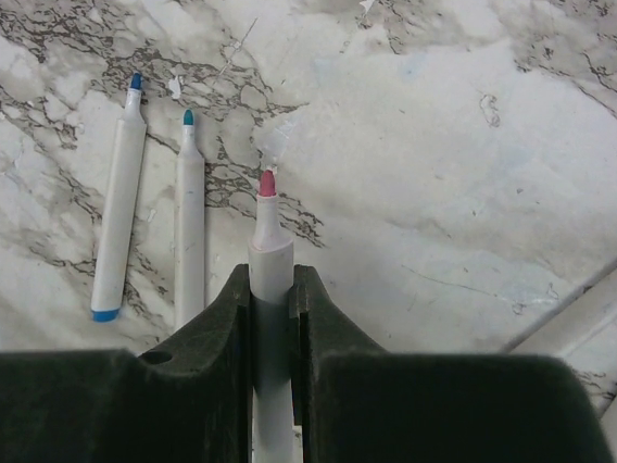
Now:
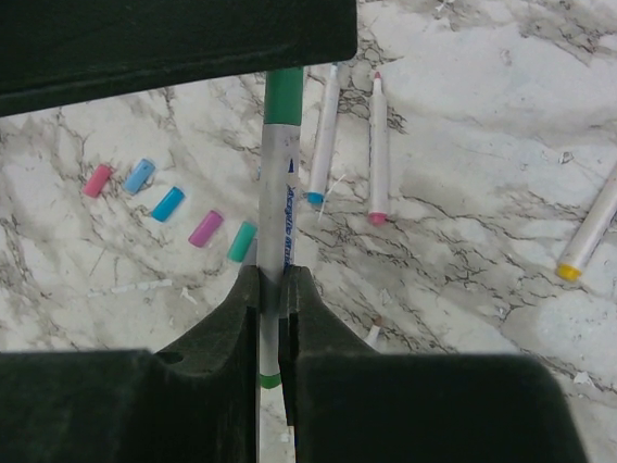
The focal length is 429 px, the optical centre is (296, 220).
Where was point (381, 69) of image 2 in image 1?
[272, 125]
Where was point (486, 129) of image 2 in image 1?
[457, 243]
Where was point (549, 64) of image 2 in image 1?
[565, 126]
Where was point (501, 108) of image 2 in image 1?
[482, 205]
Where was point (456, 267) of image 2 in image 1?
hidden
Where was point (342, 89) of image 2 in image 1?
[209, 163]
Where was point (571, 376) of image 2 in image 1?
out of view
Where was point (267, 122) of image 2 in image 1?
moved
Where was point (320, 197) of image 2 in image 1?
hidden
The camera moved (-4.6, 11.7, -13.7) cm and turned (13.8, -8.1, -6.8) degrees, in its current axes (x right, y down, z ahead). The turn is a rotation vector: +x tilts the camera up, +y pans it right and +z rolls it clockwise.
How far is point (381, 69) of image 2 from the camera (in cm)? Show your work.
In image 1: (272, 125)
Lens distortion: small
With the camera's turn undone = (272, 125) rotated by (-13.8, 8.1, 6.8) degrees = (338, 231)
Shift in y = 231 − 69 = 162 px
Pixels from centre = 231 − 220 = 11 px
Depth = (focal length × move down − pixels from centre × move ahead) ÷ shift = (429 × 11.7 − 11 × (-13.7)) ÷ 162 = (5019.3 − (-150.7)) ÷ 162 = 5170 ÷ 162 = 31.9 cm
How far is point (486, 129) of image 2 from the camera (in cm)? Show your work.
In image 1: (457, 243)
Lens distortion: small
With the camera's turn undone = (457, 243) rotated by (-13.8, 8.1, 6.8) degrees = (530, 381)
Shift in y = 381 − 129 = 252 px
Pixels from centre = 381 − 220 = 161 px
Depth = (focal length × move down − pixels from centre × move ahead) ÷ shift = (429 × 11.7 − 161 × (-13.7)) ÷ 252 = (5019.3 − (-2205.7)) ÷ 252 = 7225 ÷ 252 = 28.7 cm
